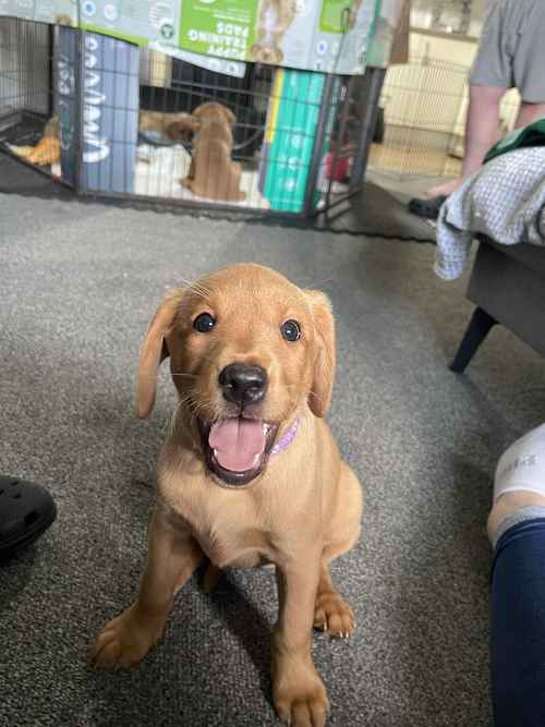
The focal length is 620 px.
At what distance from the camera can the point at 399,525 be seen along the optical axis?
1375 mm

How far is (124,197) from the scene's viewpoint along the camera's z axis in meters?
3.43

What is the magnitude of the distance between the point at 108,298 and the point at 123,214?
1162 mm

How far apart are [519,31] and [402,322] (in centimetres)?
173

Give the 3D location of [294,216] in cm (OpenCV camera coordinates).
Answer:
(13, -88, 367)

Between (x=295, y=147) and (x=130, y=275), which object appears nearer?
(x=130, y=275)

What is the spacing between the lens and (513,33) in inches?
121

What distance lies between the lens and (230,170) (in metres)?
3.61

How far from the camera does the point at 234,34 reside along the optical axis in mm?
3082

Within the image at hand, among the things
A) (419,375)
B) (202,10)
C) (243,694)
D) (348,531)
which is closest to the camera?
(243,694)

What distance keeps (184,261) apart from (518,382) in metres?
1.45

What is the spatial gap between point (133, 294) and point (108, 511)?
1.17 meters

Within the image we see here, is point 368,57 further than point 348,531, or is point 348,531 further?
point 368,57

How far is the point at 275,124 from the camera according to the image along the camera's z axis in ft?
11.6

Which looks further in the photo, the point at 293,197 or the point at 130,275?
the point at 293,197

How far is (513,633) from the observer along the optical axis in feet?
2.54

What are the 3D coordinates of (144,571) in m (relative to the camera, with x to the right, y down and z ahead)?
(-0.21, 0.34, 0.99)

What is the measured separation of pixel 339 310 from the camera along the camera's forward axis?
2.50m

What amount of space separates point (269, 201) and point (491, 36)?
4.79ft

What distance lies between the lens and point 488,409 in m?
1.95

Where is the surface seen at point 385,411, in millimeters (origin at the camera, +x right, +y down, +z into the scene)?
(337, 143, 1837)

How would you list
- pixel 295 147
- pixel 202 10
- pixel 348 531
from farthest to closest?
pixel 295 147 > pixel 202 10 > pixel 348 531

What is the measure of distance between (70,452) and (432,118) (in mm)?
6278
